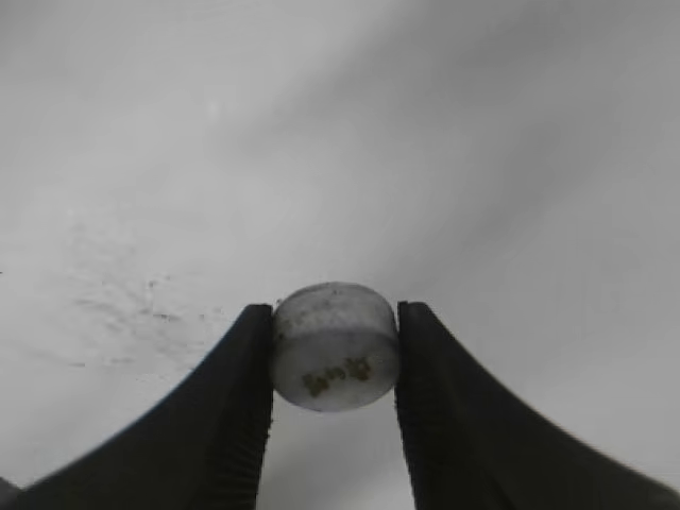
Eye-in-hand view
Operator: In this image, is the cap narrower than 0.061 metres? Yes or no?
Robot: Yes.
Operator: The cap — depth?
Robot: 0.108 metres.
